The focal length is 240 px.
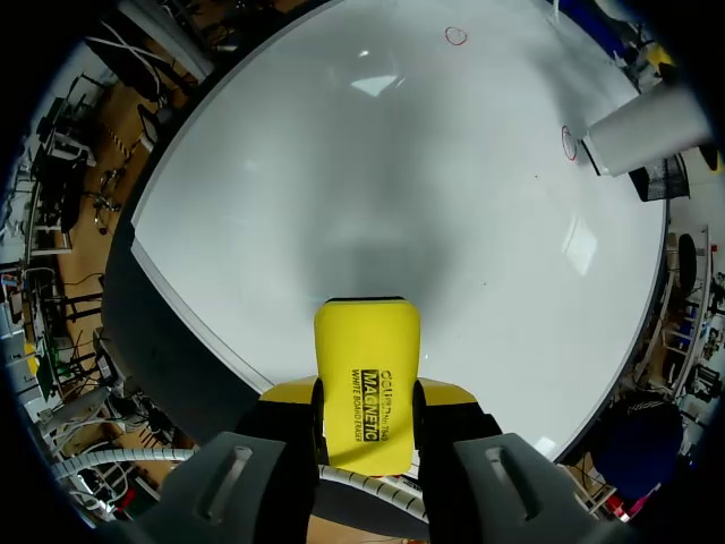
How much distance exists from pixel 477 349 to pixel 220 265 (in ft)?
0.68

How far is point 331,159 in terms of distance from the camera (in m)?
0.15

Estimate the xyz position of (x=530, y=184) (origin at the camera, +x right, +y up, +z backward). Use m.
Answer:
(0.131, 0.075, -0.150)

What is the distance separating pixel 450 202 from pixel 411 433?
0.469 feet

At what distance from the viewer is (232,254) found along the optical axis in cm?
15.8

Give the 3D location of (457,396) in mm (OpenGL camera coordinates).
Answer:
(34, -46, -80)

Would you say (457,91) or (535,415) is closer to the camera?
(457,91)

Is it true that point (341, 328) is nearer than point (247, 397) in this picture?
Yes

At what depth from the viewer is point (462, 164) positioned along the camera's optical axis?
0.15 m

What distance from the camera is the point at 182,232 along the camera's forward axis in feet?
0.52

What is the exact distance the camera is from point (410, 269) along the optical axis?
0.515 ft

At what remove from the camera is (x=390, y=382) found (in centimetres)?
9.4

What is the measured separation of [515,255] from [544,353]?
9.4 cm

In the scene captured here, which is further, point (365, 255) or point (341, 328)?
point (365, 255)

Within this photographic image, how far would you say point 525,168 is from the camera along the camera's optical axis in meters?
0.15

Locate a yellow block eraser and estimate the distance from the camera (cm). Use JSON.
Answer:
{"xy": [365, 353], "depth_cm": 9.6}

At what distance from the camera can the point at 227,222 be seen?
0.512 ft

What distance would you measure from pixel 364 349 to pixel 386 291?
67mm
